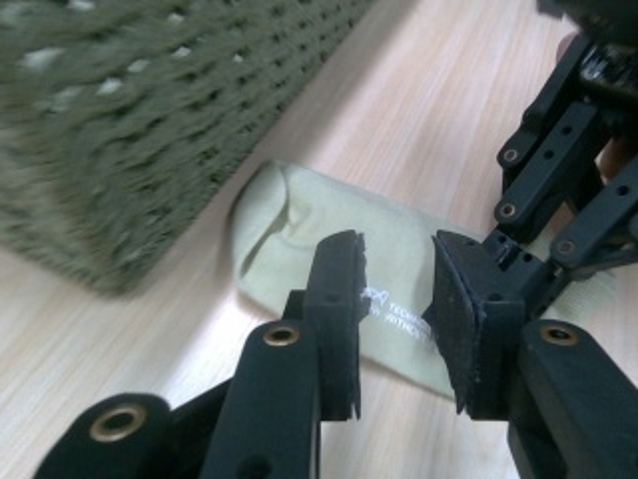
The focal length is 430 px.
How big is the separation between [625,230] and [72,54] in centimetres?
15.3

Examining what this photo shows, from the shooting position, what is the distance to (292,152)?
203 millimetres

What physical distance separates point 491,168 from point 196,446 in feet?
0.64

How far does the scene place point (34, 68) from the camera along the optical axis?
0.09 metres

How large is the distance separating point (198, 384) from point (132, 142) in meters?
0.08

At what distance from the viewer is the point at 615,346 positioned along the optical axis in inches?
6.53

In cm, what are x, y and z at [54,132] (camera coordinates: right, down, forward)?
(-5.7, -2.3, 9.8)

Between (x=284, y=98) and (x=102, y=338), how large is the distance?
0.13 meters

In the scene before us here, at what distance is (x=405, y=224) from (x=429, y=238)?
0.01m

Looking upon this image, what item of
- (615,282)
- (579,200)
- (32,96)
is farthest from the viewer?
(615,282)

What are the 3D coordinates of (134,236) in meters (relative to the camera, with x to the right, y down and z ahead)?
(-0.058, -0.001, 0.143)

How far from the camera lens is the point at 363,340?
153mm

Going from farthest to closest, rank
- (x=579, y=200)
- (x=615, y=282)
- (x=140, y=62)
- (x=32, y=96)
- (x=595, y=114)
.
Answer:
(x=615, y=282)
(x=579, y=200)
(x=595, y=114)
(x=140, y=62)
(x=32, y=96)

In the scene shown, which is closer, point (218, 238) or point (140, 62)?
point (140, 62)

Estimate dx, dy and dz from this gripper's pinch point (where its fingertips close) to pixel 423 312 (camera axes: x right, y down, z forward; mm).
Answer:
(20, 20, 46)

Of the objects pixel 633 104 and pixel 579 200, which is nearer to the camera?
pixel 633 104

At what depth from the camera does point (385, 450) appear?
135mm

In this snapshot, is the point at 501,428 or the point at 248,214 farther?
the point at 248,214

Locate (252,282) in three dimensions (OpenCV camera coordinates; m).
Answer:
(-0.024, 0.016, 0.163)

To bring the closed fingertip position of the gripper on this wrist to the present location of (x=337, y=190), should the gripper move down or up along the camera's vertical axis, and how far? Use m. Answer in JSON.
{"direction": "up", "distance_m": 0.028}

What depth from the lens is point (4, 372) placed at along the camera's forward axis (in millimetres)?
137

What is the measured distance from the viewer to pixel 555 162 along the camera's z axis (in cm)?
13.9

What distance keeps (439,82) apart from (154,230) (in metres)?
0.18

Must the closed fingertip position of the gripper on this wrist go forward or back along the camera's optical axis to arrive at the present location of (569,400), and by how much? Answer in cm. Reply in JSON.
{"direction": "back", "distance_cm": 6.2}

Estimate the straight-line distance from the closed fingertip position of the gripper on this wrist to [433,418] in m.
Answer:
0.06

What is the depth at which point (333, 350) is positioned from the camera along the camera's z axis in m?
0.07

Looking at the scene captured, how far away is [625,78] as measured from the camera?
13.0 cm
